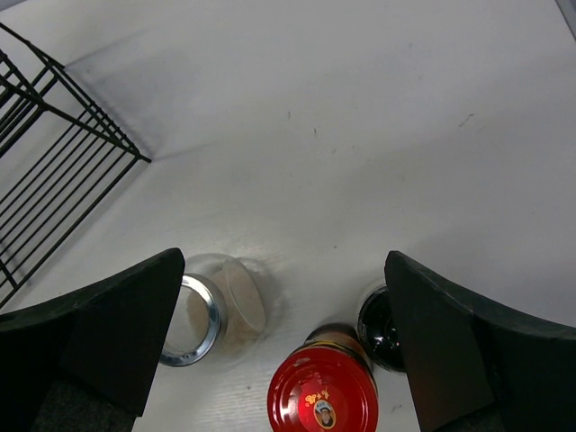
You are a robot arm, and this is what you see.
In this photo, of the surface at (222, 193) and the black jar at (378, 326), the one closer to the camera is the black jar at (378, 326).
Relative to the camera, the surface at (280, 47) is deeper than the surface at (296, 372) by 186 mm.
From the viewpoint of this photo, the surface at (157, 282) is 126 mm away.
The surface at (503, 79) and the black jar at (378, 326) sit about 280 mm from each other.
